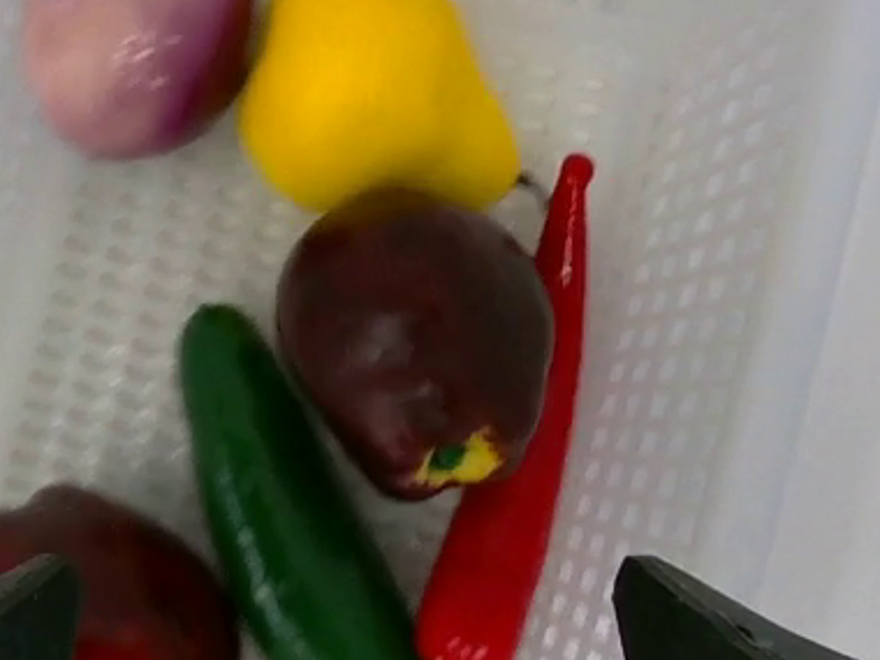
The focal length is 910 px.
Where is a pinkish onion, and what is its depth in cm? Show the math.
Location: (140, 3)
Endpoints: (24, 22), (251, 22)
Size in the image = 251 - 24 = 227 px
True size ≈ 6.6 cm
Depth = focal length * true size / size in the image = 910 * 6.6 / 227 = 26.5 cm
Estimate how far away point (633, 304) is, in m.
0.277
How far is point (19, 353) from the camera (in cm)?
31.1
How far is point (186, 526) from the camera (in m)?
0.306
